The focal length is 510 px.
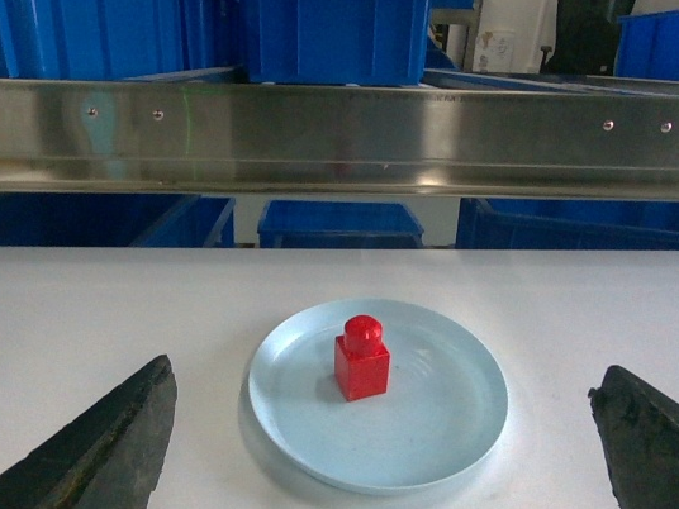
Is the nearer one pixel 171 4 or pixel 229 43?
pixel 171 4

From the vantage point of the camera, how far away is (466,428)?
1.110ft

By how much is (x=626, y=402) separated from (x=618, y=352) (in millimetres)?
391

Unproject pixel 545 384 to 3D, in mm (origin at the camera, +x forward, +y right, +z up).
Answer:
(390, 158, -100)

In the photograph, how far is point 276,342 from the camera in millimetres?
400

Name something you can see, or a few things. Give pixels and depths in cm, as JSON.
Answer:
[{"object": "pale blue plate", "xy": [444, 423], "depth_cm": 34.4}]

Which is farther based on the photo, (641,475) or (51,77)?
(51,77)

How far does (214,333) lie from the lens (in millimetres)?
417

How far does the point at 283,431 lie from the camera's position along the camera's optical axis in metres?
0.333

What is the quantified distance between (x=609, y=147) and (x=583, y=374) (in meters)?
0.221

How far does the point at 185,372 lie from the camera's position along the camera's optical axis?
1.239 feet

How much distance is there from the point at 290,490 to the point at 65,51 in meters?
0.413

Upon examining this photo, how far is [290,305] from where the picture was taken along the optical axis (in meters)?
0.457

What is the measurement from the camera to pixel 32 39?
0.417 metres

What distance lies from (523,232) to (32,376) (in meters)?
0.665

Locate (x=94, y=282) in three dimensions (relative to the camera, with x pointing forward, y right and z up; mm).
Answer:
(478, -231, -27)

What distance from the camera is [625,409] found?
3.51 inches

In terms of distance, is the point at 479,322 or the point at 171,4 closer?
the point at 479,322
